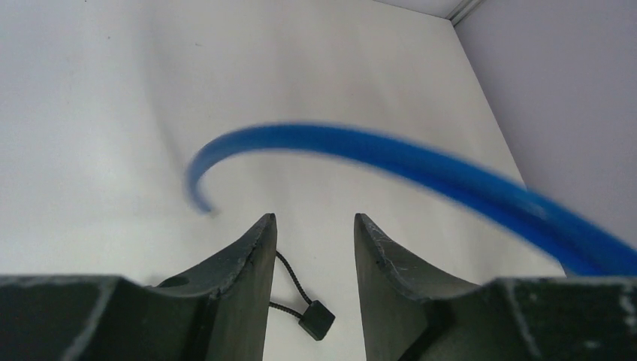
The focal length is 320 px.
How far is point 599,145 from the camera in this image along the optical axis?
638mm

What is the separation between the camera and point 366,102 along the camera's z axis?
0.569m

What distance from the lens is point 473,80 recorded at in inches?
30.68

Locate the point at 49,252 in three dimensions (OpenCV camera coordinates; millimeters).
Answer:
(-250, 65, 294)

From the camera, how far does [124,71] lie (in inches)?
15.28

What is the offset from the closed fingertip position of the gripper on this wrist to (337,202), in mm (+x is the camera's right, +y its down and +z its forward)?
(27, 13, 312)

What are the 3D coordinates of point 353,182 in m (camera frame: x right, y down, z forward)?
(0.049, 0.002, 0.489)

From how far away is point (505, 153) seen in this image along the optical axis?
724 mm

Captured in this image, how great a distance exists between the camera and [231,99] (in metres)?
0.443

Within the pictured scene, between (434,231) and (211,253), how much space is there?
353 millimetres

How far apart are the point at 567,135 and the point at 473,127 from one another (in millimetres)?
194

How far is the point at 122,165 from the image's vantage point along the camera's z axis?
1.145 ft

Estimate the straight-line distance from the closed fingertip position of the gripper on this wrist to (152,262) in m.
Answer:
0.256

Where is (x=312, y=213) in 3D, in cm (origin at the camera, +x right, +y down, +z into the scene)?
(-1.1, 4.3, 43.7)

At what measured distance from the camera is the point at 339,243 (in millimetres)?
440

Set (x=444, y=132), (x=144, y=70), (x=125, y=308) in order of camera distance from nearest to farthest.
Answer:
(x=125, y=308) → (x=144, y=70) → (x=444, y=132)

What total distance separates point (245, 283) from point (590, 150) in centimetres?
81.3

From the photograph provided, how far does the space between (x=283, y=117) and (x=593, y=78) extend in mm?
627

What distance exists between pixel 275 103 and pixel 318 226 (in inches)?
7.52

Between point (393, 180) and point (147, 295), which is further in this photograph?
point (393, 180)

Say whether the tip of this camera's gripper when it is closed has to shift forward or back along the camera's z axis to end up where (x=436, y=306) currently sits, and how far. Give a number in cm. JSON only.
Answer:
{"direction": "back", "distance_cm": 10.3}

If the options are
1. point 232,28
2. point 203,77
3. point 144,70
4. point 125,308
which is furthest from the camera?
point 232,28

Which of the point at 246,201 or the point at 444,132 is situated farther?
the point at 444,132

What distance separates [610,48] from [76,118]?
2.873 feet

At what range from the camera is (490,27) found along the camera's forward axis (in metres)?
0.787

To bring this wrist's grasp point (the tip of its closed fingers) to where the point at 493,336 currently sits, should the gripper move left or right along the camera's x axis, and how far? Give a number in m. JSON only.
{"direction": "right", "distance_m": 0.022}
